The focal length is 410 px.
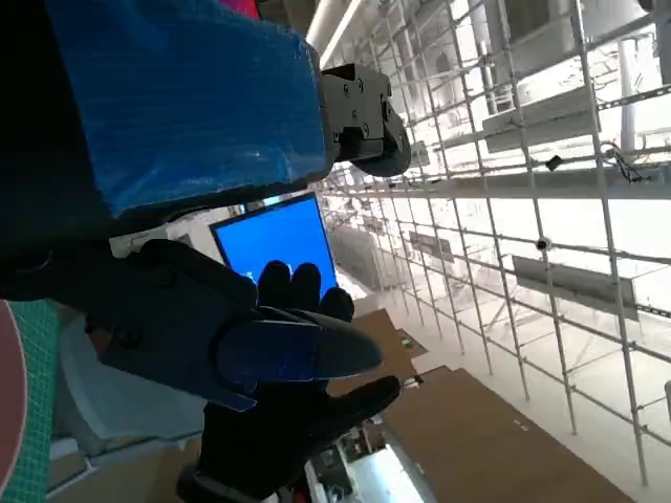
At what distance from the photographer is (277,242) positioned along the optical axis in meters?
1.436

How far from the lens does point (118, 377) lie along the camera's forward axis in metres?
1.034

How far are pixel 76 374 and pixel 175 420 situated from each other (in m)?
0.282

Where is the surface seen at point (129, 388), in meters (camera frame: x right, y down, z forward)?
(-0.525, 0.345, 1.048)

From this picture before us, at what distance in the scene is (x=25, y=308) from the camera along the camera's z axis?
1.523 ft

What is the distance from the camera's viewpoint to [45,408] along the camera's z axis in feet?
1.455

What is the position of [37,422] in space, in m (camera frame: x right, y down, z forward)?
(-0.308, 0.175, 0.422)

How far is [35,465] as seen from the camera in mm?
399

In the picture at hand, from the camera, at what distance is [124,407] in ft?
3.451

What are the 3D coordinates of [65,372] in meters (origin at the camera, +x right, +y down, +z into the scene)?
(-0.653, 0.288, 0.990)

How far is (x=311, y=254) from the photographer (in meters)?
1.493

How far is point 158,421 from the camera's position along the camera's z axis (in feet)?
3.603

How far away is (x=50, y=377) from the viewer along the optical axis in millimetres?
473
